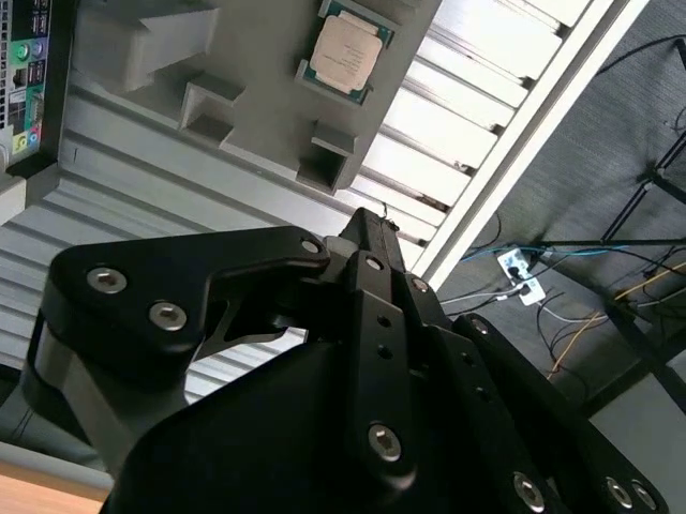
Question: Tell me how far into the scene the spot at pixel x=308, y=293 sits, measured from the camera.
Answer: 108 millimeters

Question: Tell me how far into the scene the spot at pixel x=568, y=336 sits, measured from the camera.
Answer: 1524 millimeters

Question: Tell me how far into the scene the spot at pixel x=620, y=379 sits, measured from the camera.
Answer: 1621 millimeters

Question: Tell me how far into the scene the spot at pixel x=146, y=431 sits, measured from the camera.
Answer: 62 millimeters

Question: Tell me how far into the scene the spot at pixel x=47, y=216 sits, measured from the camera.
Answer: 401 millimeters

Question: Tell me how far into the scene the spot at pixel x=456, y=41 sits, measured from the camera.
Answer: 310 millimeters

